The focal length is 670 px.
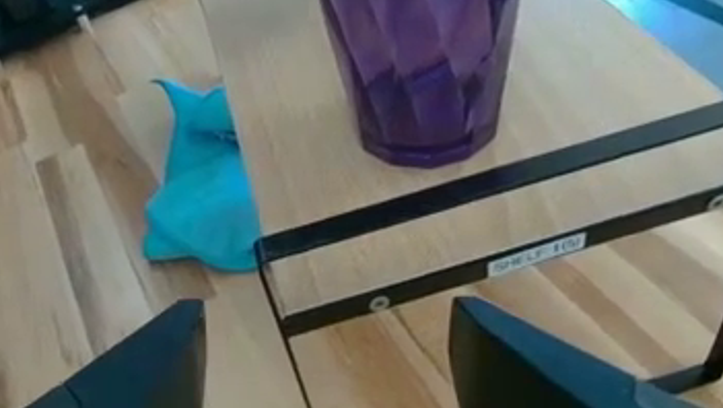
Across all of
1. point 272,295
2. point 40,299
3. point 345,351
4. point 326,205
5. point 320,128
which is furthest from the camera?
point 40,299

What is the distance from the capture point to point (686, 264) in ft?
1.37

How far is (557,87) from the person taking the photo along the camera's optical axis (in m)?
0.31

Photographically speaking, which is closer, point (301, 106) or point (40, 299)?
point (301, 106)

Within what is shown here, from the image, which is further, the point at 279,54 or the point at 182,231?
the point at 182,231

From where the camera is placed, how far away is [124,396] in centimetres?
6.9

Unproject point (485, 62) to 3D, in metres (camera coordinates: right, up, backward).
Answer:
(0.043, 0.051, -0.251)

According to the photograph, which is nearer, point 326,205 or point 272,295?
point 272,295

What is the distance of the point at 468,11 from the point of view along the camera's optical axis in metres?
0.23

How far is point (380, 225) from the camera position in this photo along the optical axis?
0.717 ft

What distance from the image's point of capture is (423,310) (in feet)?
1.36

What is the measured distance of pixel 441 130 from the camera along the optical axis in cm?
26.7

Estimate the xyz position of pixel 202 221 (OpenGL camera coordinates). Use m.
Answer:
(-0.109, -0.012, -0.448)

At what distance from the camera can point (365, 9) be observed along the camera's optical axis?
0.748ft

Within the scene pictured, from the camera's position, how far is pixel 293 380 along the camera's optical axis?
0.39m

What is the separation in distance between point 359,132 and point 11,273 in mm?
327

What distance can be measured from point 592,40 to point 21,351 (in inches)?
15.24

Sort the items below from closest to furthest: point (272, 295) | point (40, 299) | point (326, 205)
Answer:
1. point (272, 295)
2. point (326, 205)
3. point (40, 299)

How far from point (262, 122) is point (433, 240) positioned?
0.11 metres

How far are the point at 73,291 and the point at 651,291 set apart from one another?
0.37m

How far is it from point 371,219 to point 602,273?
247mm

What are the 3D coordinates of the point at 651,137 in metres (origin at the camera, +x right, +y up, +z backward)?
(0.094, 0.022, -0.234)

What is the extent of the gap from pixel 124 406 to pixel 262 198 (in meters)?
0.22
